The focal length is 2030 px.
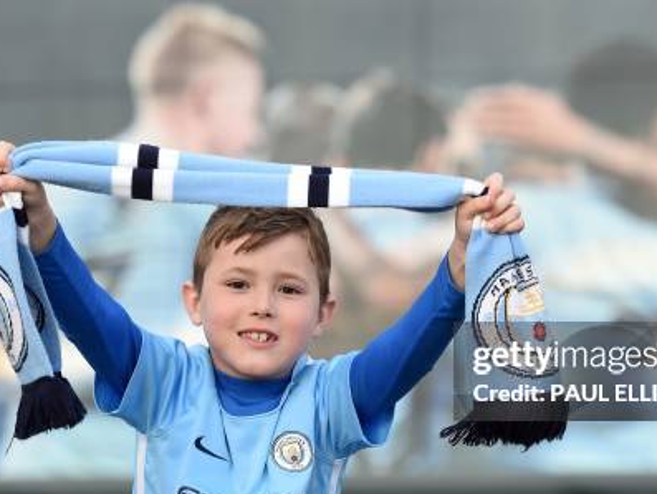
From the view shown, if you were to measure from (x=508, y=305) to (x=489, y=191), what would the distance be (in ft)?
0.78

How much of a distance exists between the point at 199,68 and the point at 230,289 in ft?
60.6

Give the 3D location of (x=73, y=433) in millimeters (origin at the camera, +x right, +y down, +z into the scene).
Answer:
(-2799, 2045, 22382)

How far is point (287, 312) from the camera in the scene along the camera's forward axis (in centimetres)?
397

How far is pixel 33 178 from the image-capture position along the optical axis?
12.8 ft

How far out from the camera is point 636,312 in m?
21.5

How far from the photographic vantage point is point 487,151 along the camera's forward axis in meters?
21.5

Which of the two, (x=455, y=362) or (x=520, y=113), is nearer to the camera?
(x=455, y=362)

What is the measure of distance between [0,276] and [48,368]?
0.21 meters

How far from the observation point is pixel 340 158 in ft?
71.1

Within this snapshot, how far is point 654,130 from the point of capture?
21593 mm

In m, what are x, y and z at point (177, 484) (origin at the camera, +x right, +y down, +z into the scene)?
(-0.29, 0.46, 3.91)

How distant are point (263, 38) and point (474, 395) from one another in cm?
1835

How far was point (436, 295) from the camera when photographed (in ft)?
13.0

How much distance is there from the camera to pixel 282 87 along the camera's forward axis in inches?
870

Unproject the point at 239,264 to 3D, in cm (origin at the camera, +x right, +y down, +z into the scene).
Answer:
(-17, 3, 398)

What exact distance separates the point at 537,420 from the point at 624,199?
17.8 metres

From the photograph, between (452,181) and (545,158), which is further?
(545,158)

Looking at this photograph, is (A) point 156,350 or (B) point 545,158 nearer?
(A) point 156,350

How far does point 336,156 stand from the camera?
2169 cm

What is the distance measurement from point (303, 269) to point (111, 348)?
409 mm
